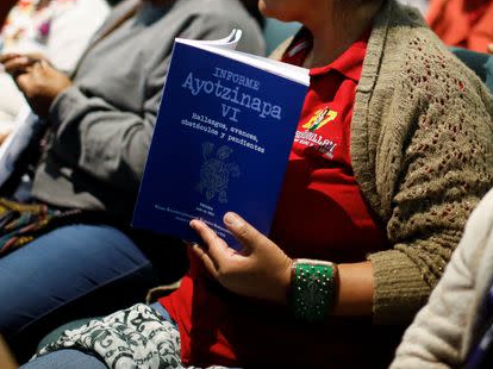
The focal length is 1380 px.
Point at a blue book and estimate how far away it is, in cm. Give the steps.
Location: (219, 138)
Edge pixels: (181, 236), (253, 55)
Size in the image = sqrt((253 - 181)^2 + (236 - 55)^2) = 195 px
Actual size: about 24.0 cm
Depth = focal length * actual size / size in the image = 1380 * 24.0 / 195 = 169.8 cm
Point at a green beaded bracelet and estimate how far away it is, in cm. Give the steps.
Location: (312, 289)
Edge pixels: (310, 321), (314, 260)
Size in the image = sqrt((314 - 310)^2 + (321 - 260)^2) = 61 px
Actual size: about 7.5 cm
Depth = focal length * actual size / size in the image = 1380 * 7.5 / 61 = 169.7 cm
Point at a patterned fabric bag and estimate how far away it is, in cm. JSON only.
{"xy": [7, 229], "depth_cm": 217.8}
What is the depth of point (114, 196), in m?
2.171
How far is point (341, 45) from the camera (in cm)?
188.0
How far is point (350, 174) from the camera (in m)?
1.758
